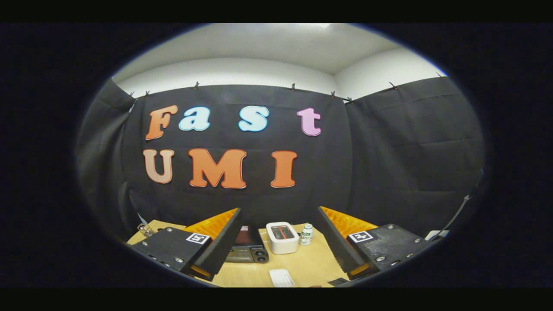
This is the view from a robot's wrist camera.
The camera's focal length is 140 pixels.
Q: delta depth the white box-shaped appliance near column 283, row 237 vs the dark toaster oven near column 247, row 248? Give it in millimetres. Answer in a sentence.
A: Behind the dark toaster oven near column 247, row 248, at a greater camera distance, sits the white box-shaped appliance near column 283, row 237, by 119 millimeters.
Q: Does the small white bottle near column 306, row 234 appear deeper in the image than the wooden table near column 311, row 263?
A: Yes.
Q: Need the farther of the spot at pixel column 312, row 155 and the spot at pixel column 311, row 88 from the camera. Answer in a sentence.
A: Between the spot at pixel column 312, row 155 and the spot at pixel column 311, row 88, the one lying at greater depth is the spot at pixel column 311, row 88.
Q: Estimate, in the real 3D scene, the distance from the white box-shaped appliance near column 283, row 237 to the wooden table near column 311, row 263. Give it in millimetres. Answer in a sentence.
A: Taking depth into account, the white box-shaped appliance near column 283, row 237 and the wooden table near column 311, row 263 are 207 millimeters apart.
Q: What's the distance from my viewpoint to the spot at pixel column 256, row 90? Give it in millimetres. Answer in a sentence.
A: Measured from the camera, the spot at pixel column 256, row 90 is 999 millimeters away.
